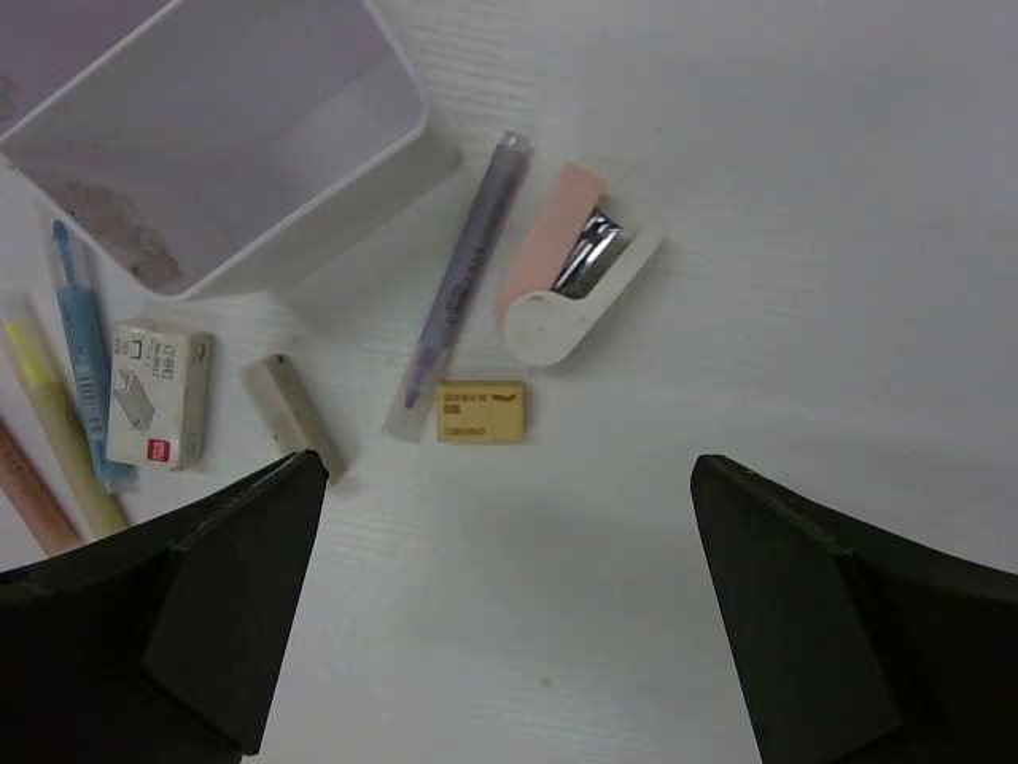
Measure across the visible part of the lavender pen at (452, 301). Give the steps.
Actual size ~ 12.0 cm
Opposite edges: (397, 437), (520, 136)
Apparent size = sqrt((520 - 397)**2 + (437 - 136)**2) = 325 px
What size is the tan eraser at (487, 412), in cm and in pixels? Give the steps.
Actual size ~ 3.2 cm
Opposite edges: (438, 412), (525, 412)
Apparent size = 525 - 438 = 87 px
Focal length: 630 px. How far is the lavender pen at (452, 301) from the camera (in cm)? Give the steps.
Distance from the camera = focal length * actual size / apparent size = 630 * 12.0 / 325 = 23.3 cm
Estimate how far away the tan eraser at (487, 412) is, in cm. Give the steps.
Distance from the camera = focal length * actual size / apparent size = 630 * 3.2 / 87 = 23.2 cm
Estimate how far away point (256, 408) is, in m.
0.23
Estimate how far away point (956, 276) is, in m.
0.22
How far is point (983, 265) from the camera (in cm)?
22.3
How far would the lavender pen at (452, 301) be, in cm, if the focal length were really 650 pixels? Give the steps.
Distance from the camera = focal length * actual size / apparent size = 650 * 12.0 / 325 = 24.0 cm
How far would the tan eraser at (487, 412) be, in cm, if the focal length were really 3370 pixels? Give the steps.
Distance from the camera = focal length * actual size / apparent size = 3370 * 3.2 / 87 = 124.0 cm
